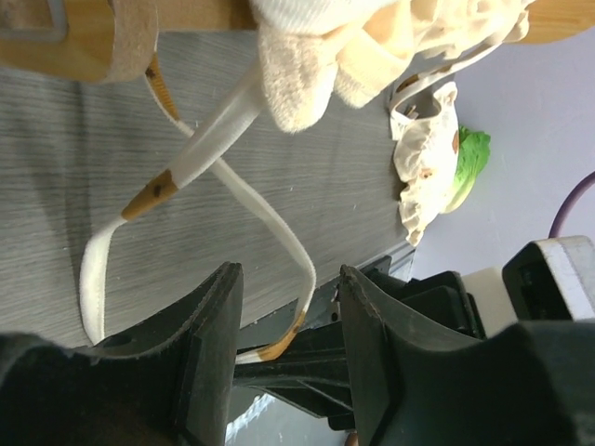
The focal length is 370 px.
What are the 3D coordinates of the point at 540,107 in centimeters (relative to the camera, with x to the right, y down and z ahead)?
(45.1, -22.0, 67.3)

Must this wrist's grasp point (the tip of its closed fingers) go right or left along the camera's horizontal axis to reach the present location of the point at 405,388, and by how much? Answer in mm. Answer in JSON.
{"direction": "right", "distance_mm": 21}

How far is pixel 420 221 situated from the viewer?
0.653 meters

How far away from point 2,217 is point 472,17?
10.93 inches

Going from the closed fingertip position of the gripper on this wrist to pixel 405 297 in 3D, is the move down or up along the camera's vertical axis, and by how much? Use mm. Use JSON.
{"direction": "down", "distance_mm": 21}

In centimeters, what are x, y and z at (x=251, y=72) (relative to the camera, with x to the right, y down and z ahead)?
(-1.4, -4.5, 10.7)

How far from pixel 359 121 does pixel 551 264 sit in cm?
29.5

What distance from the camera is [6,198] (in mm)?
152

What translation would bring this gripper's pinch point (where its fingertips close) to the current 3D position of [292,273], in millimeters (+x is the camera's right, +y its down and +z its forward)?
(-3, 33, 234)

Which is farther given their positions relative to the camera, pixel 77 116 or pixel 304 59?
pixel 77 116

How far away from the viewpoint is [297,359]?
7.03 inches

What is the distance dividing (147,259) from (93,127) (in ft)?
0.276

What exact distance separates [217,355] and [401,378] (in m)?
0.054

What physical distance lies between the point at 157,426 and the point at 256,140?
0.234m

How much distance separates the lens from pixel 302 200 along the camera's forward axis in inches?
14.04

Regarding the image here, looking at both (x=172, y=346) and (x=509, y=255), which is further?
(x=509, y=255)

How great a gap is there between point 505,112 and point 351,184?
17.99 inches

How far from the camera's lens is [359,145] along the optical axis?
16.92 inches

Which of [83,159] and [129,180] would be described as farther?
[129,180]

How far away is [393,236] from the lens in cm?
66.4

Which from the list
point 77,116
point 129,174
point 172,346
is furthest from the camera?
point 129,174

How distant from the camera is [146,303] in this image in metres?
0.231

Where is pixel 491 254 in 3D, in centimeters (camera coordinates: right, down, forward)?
(40.6, 6.1, 76.4)

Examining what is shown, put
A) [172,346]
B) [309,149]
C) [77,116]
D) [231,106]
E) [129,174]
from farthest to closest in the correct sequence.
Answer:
[309,149]
[129,174]
[77,116]
[231,106]
[172,346]

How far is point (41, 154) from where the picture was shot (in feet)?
0.519

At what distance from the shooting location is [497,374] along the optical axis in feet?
0.131

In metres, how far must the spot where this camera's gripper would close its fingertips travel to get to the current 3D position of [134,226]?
0.109
